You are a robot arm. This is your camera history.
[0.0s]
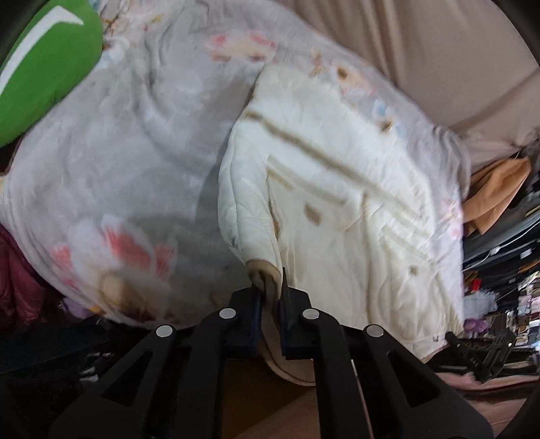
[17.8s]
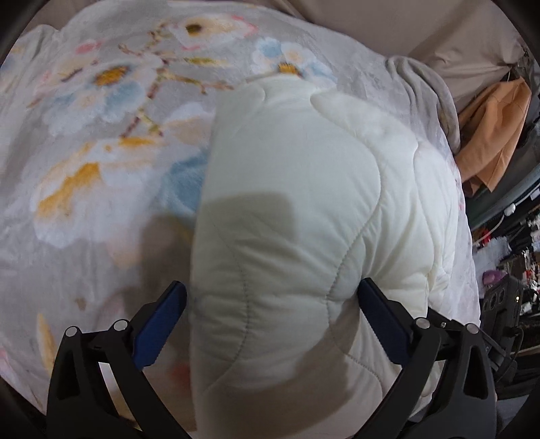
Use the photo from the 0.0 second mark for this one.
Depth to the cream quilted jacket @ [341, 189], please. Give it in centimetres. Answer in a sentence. The photo places the cream quilted jacket @ [341, 189] at a depth of 35.8 cm.
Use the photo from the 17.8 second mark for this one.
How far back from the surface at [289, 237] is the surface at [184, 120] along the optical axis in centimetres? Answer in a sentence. The surface at [184, 120] sits deeper in the scene than the surface at [289, 237], by 11.2 cm.
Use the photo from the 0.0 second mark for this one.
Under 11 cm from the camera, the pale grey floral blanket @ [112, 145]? No.
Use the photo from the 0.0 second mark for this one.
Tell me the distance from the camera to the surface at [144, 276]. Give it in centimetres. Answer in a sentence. Measured from the camera, the surface at [144, 276] is 20.2 cm away.
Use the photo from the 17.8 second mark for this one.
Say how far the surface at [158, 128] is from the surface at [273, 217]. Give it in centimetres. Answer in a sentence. A straight line from the surface at [158, 128] to the surface at [273, 217] would be 19.5 cm long.
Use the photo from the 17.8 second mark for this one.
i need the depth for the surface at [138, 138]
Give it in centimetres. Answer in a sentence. Seen from the camera, the surface at [138, 138] lies at a depth of 19.0 cm.
